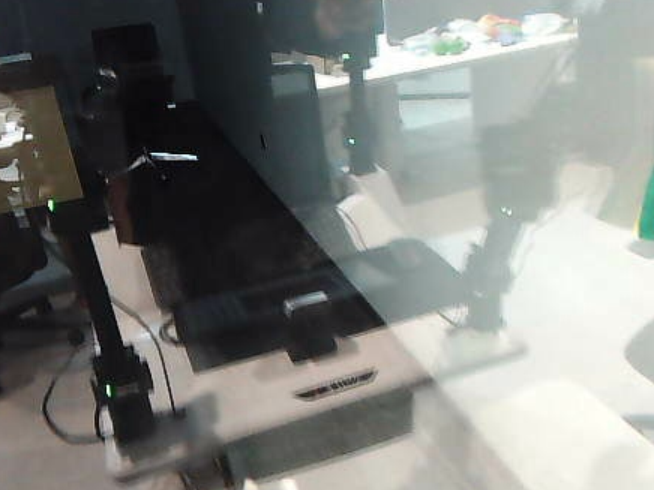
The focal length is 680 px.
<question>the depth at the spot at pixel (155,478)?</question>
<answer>0.992 metres</answer>
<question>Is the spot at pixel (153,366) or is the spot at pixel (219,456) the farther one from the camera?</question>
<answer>the spot at pixel (153,366)</answer>
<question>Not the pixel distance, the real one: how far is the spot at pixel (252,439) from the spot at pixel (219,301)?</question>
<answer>0.350 metres</answer>
